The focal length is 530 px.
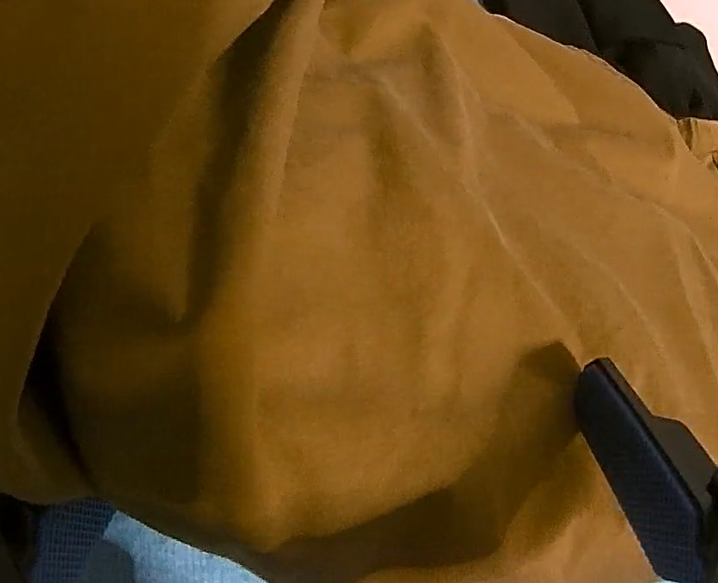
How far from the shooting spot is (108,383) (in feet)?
0.228

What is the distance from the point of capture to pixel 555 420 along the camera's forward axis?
0.345ft

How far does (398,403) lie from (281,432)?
22 millimetres

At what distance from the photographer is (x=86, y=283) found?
2.69 inches

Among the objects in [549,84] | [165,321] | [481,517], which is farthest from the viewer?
[549,84]

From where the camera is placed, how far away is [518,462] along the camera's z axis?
0.329 ft

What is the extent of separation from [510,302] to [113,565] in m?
0.106

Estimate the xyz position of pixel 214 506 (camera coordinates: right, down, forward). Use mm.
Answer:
(-21, 32, 71)

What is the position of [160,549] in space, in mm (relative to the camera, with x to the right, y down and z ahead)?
(-45, 61, 107)

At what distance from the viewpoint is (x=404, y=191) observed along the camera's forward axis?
0.102 m

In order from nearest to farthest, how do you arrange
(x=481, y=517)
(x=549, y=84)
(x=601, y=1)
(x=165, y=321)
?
(x=165, y=321), (x=481, y=517), (x=549, y=84), (x=601, y=1)

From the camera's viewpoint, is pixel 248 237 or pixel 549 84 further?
pixel 549 84

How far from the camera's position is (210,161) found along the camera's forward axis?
7.8cm

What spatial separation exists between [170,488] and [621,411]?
78 mm

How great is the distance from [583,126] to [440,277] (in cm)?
12.3

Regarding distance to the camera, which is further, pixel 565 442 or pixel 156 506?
pixel 565 442

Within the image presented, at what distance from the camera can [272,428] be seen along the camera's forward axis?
7.7 cm

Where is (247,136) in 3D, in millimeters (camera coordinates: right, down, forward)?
(-18, -24, 79)

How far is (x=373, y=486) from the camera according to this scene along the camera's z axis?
0.086m

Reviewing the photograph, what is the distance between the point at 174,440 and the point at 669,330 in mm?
143

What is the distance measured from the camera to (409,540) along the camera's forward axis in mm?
91

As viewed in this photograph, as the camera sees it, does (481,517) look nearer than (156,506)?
No
